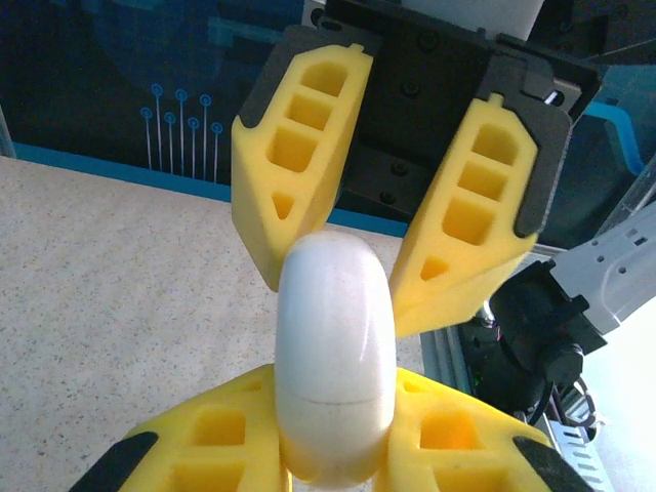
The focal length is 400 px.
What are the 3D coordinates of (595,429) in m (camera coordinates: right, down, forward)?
(0.280, 0.193, 0.414)

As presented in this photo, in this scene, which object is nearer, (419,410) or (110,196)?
(419,410)

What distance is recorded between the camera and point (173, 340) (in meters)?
0.406

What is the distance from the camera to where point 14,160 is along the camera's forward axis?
60.0cm

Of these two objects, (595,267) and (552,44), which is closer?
(552,44)

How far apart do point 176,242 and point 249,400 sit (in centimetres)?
49.1

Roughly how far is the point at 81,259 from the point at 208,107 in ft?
0.925

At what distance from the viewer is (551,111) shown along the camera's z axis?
0.103 meters

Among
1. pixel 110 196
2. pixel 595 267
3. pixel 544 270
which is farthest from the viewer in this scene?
pixel 110 196

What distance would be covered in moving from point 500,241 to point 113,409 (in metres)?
0.365

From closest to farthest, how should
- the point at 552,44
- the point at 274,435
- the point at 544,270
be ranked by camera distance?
the point at 274,435, the point at 552,44, the point at 544,270

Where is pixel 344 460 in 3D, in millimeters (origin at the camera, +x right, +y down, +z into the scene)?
(3, 33, 60)

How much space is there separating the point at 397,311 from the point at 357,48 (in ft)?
0.234

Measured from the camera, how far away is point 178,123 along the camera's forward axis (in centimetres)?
61.5

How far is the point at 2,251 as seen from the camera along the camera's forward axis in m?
0.454

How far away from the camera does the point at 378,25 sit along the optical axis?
0.118 meters

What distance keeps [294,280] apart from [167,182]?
64.6cm

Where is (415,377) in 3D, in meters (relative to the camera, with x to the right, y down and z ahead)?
(0.017, 0.026, 0.078)

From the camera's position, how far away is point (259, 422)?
2.53 inches

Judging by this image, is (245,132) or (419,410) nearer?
(419,410)

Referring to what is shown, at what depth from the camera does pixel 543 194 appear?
0.093 m

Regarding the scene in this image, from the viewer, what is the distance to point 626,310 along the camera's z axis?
317 mm

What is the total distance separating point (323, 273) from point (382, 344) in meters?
0.015
